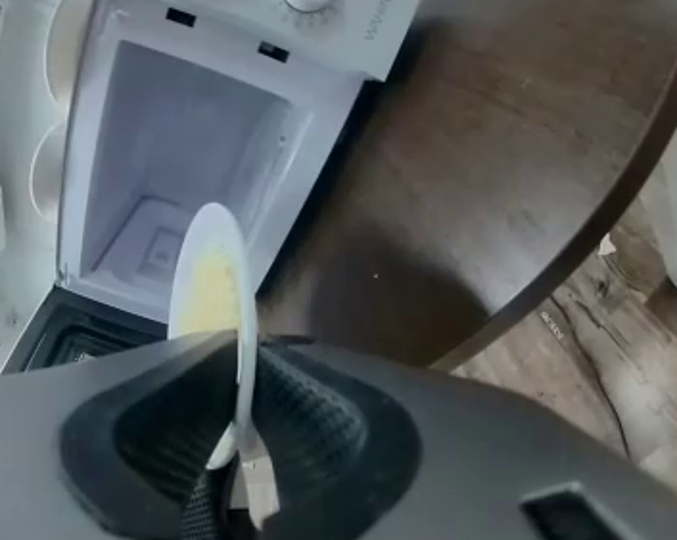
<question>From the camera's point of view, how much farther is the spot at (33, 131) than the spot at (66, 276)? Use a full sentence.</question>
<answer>Seen from the camera, the spot at (33, 131) lies further off than the spot at (66, 276) by about 113 cm.</answer>
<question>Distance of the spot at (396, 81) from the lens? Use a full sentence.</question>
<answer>The spot at (396, 81) appears at a camera distance of 21 cm.</answer>
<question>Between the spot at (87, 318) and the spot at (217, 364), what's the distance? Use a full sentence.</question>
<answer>The spot at (87, 318) and the spot at (217, 364) sit about 28 cm from each other.</answer>
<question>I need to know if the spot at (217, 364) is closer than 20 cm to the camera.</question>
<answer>yes</answer>
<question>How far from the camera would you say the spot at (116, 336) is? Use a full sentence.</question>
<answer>From where the picture was taken, the spot at (116, 336) is about 26 cm away.</answer>
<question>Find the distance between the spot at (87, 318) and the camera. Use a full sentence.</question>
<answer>The spot at (87, 318) is at a depth of 25 cm.</answer>
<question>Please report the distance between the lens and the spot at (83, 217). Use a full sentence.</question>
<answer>The spot at (83, 217) has a depth from the camera of 21 cm.</answer>
